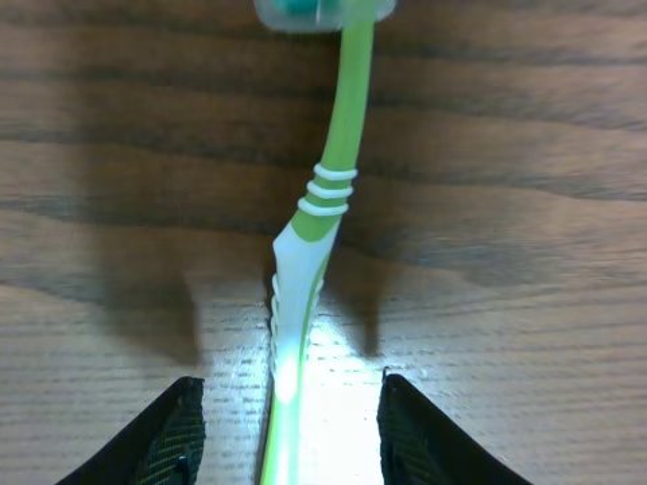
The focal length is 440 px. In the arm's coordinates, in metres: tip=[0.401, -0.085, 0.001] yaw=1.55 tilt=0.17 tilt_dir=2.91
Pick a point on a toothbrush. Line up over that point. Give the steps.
Toothbrush: at (302, 244)
Where the gripper would land: (276, 396)
Error right in the picture ~ 0.004 m
Error up in the picture ~ 0.035 m
Picture right, in the arm's axes = (cos(yaw), sin(yaw)) = (cos(1.55), sin(1.55)) = (0.021, 1.000)
Picture up, in the arm's axes = (-sin(yaw), cos(yaw)) = (-1.000, 0.021)
Move = error right * picture right + error up * picture up = 0.004 * (0.021, 1.000) + 0.035 * (-1.000, 0.021) = (-0.035, 0.005) m
New position = tip + move = (0.401, -0.085) + (-0.035, 0.005) = (0.366, -0.080) m
Length of the move = sqrt((-0.035)**2 + 0.005**2) = 0.035 m
Lined up already (within 0.02 m)? 0.035 >= 0.02, so no
